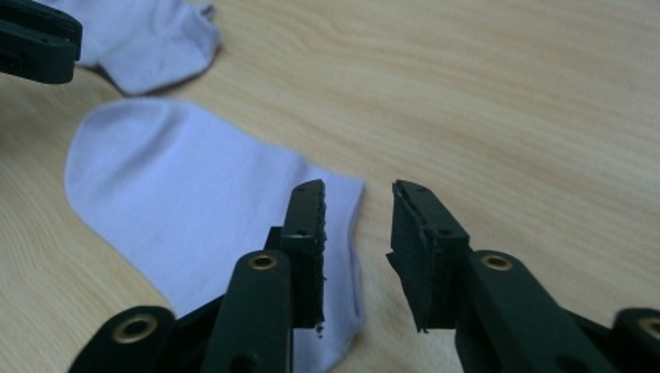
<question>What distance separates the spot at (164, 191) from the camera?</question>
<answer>About 17 centimeters.</answer>
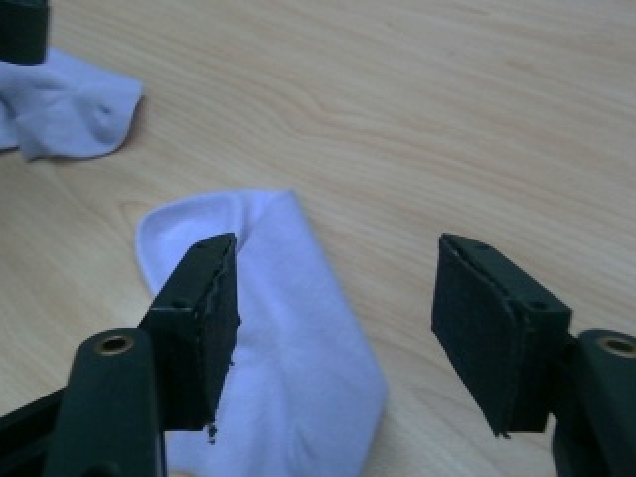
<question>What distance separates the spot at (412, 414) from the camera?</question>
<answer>About 15 centimeters.</answer>
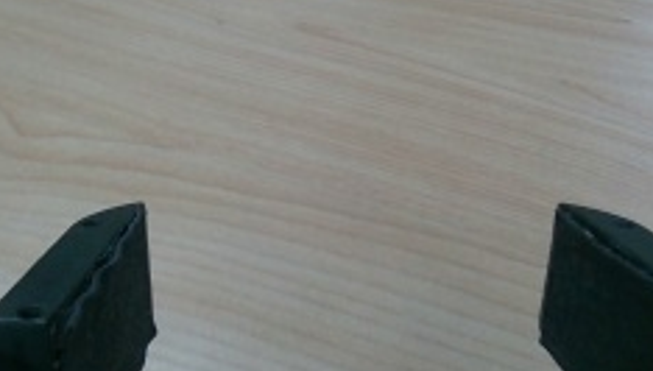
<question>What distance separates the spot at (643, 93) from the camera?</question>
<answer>About 25 centimeters.</answer>
